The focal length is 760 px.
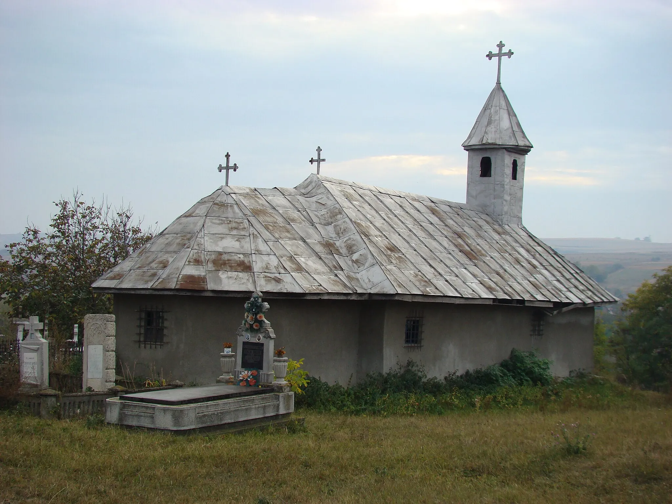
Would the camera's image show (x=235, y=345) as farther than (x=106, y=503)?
Yes

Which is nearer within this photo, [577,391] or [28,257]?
[577,391]

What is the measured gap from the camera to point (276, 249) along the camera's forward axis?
16.5 meters

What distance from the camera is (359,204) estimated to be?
20031 millimetres

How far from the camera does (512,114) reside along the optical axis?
2702 centimetres

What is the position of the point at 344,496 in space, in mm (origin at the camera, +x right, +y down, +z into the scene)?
(105, 2952, 9133)

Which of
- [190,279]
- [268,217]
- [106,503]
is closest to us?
[106,503]

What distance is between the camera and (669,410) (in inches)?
655

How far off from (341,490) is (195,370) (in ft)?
21.7

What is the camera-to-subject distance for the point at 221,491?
9.06 metres

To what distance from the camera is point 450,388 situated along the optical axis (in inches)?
705

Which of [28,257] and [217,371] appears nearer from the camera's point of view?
[217,371]

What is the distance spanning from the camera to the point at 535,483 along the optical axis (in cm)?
995

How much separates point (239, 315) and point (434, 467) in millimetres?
6211

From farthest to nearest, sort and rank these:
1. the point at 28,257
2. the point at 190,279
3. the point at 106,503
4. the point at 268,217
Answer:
the point at 28,257, the point at 268,217, the point at 190,279, the point at 106,503

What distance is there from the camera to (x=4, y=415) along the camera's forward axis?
12.5m

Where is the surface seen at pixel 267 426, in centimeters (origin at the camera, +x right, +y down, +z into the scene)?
(-113, 288, 1245)

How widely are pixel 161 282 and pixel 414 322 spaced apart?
6064 millimetres

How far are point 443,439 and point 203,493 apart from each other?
4945mm

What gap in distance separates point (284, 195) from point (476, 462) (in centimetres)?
1005

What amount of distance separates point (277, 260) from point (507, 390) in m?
6.49

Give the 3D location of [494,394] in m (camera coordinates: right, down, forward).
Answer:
(3.71, 3.33, 17.67)

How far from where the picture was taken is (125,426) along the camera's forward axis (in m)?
11.4
